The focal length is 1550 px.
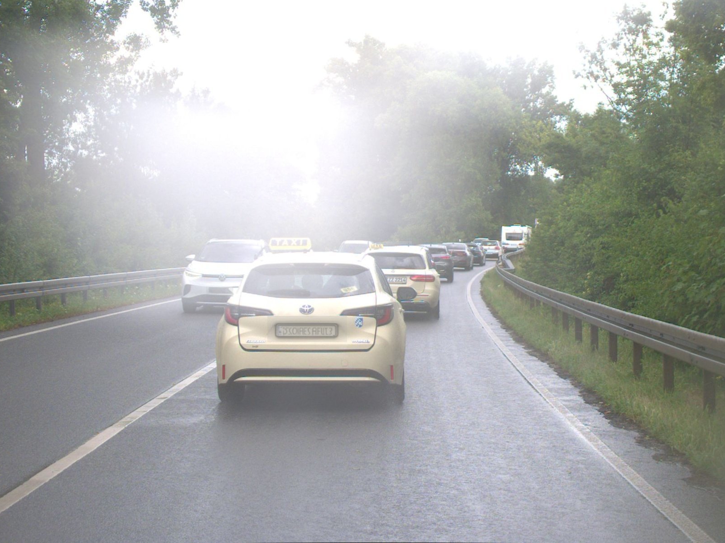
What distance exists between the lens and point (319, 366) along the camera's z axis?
44.0 ft

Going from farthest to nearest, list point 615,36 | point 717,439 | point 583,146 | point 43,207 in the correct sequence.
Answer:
point 583,146, point 615,36, point 43,207, point 717,439

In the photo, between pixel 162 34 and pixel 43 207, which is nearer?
pixel 43 207

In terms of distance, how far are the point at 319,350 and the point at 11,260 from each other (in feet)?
74.8

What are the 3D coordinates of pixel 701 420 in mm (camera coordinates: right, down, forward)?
(2820, 1236, 12907)

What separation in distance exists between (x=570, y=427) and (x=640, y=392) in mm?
2216

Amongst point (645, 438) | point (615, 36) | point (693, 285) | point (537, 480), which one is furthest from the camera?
point (615, 36)

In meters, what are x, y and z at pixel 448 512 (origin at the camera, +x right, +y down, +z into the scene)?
(0.49, 1.36, 8.80)

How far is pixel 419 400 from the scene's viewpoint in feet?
49.3

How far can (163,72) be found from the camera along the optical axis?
73684 millimetres

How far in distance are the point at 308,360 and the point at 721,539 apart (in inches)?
231

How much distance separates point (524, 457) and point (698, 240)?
10014mm

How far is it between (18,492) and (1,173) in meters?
24.1

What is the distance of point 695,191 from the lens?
24.2 metres

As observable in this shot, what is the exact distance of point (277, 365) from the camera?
13448 mm

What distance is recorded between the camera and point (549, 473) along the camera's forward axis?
10.5m

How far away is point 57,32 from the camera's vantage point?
30643 millimetres

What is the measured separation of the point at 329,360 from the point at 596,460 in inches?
121

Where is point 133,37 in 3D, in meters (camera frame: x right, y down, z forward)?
(-10.59, -10.75, 71.89)

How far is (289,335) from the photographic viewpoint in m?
13.5

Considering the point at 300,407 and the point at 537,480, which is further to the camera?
the point at 300,407

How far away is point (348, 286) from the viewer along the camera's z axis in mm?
14307

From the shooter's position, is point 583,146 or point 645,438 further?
point 583,146
